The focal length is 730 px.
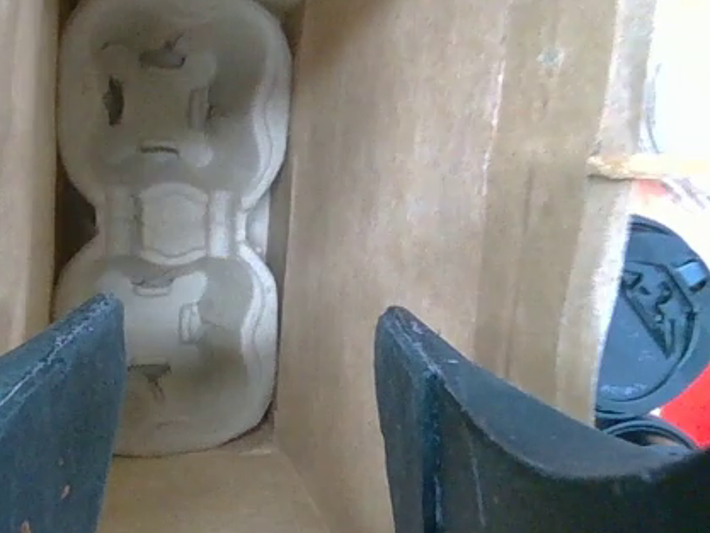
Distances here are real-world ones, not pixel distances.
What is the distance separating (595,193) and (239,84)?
0.221 m

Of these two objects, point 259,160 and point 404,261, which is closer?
point 404,261

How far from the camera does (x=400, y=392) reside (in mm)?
113

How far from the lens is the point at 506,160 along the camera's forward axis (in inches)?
6.72

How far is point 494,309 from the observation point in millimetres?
173

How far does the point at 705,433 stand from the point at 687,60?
0.219 m

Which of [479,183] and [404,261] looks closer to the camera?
[479,183]

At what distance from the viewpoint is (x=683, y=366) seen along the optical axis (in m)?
0.331

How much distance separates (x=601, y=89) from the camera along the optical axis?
13.8cm

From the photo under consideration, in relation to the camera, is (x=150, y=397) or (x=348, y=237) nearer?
(x=348, y=237)

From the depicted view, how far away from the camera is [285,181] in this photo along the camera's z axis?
0.343 meters

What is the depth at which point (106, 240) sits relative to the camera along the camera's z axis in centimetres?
32.0

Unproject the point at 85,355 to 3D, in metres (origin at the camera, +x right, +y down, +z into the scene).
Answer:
(-0.044, 0.014, 0.116)

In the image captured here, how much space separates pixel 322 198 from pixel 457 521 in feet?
0.746

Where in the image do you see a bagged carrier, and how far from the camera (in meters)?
(167, 212), 0.326 meters

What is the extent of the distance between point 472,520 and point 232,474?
258mm

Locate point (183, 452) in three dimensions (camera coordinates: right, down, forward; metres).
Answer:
(-0.080, 0.085, 0.334)

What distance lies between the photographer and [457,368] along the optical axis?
4.11 inches
